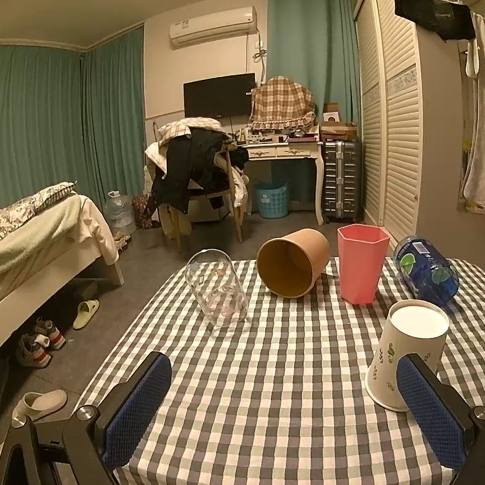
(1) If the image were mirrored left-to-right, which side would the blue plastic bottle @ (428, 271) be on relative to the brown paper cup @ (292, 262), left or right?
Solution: left
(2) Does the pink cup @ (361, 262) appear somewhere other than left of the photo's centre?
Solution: yes
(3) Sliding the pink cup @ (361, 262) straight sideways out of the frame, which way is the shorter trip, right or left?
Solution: right
